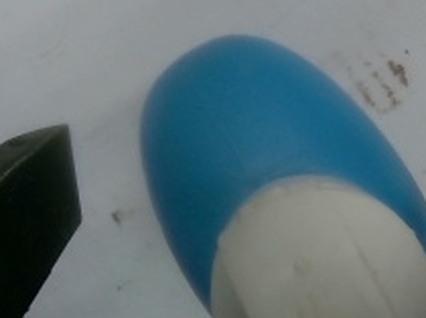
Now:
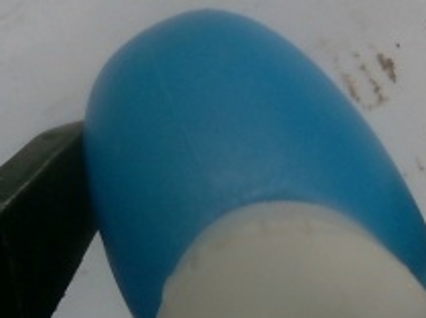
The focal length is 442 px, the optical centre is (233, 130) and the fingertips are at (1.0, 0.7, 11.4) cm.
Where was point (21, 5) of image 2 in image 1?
[61, 42]
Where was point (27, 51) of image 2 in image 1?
[69, 83]
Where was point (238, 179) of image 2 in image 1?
[266, 162]
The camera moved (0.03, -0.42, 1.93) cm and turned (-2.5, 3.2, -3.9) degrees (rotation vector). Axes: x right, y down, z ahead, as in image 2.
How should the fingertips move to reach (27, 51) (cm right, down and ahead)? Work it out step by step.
Same point in image 1: (69, 83)
Lens distortion: small
Corrected for the turn = (69, 83) rotated by (2.5, -3.2, 3.9) degrees = (44, 50)
Disparity in x = 44 - 27 = 17 px
Pixels from centre = 44 - 233 = -189 px
Depth = (focal length * move right - pixels from centre * move ahead) / disparity = (442 * 0.03 - (-189) * 1.93) / 17 = (13.26 - (-364.77)) / 17 = 378.03 / 17 = 22.2 cm
Right of the camera = (x - centre x) * depth / focal length = (27 - 233) * 22.2 / 442 = -10.3 cm
Down from the camera = (y - centre y) * depth / focal length = (51 - 130) * 22.2 / 442 = -4.0 cm
From the fingertips = (right, down, depth) - fingertips = (-10.3, -4.0, 22.2) - (1.0, 0.7, 11.4) = (-11.3, -4.7, 10.8) cm
Would closing now pinch that exact spot? no
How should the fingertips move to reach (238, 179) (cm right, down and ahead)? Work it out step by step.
Same point in image 1: (266, 162)
Lens distortion: small
Corrected for the turn = (266, 162) rotated by (2.5, -3.2, 3.9) degrees = (240, 144)
Disparity in y = 144 - 179 = -35 px
Pixels from centre = 144 - 130 = 14 px
Depth = (focal length * move down - pixels from centre * move ahead) / disparity = (442 * (-0.42) - 14 * 1.93) / (-35) = (-185.64 - 27.02) / (-35) = -212.66 / (-35) = 6.1 cm
Right of the camera = (x - centre x) * depth / focal length = (238 - 233) * 6.1 / 442 = 0.1 cm
Down from the camera = (y - centre y) * depth / focal length = (179 - 130) * 6.1 / 442 = 0.7 cm
From the fingertips = (right, down, depth) - fingertips = (0.1, 0.7, 6.1) - (1.0, 0.7, 11.4) = (-0.9, 0.0, -5.3) cm
Would closing now pinch that exact spot? maybe
